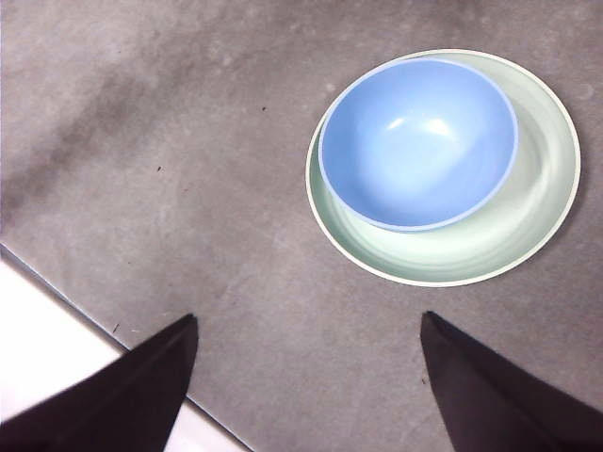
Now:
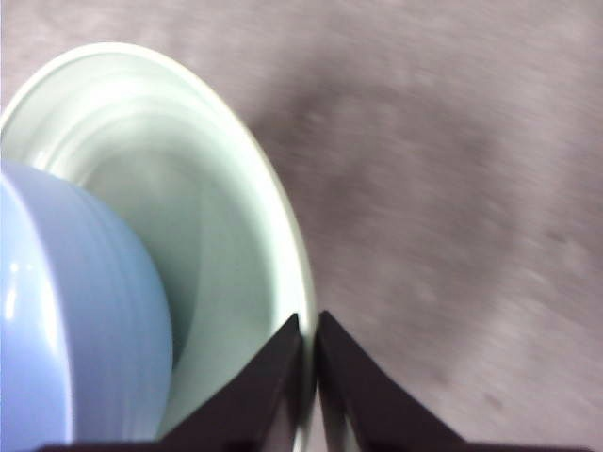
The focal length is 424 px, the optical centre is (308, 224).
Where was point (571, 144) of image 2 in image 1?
[555, 69]
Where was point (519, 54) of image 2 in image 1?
[539, 16]
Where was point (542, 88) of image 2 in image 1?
[547, 37]
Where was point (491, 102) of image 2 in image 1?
[516, 38]
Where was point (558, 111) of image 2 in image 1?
[552, 51]
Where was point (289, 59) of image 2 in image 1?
out of view
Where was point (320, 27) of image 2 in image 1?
out of view
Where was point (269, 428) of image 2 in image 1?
on the gripper
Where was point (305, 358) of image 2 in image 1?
on the gripper
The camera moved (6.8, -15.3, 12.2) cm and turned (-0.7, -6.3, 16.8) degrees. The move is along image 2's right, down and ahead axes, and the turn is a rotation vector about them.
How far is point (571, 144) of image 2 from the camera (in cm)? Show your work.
In image 1: (555, 69)
Lens distortion: small
Corrected for the turn = (555, 69) rotated by (0.7, 6.3, -16.8) degrees = (561, -24)
Disparity in y = -24 − 144 = -168 px
Pixels from centre = -24 − 224 = -248 px
Depth = (focal length × move down − pixels from centre × move ahead) / disparity = (424 × (-15.3) − (-248) × 12.2) / (-168) = (-6487.2 − (-3025.6)) / (-168) = -3461.6 / (-168) = 20.6 cm
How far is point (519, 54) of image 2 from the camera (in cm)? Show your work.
In image 1: (539, 16)
Lens distortion: small
Corrected for the turn = (539, 16) rotated by (0.7, 6.3, -16.8) degrees = (527, -72)
Disparity in y = -72 − 54 = -126 px
Pixels from centre = -72 − 224 = -296 px
Depth = (focal length × move down − pixels from centre × move ahead) / disparity = (424 × (-15.3) − (-296) × 12.2) / (-126) = (-6487.2 − (-3611.2)) / (-126) = -2876 / (-126) = 22.8 cm
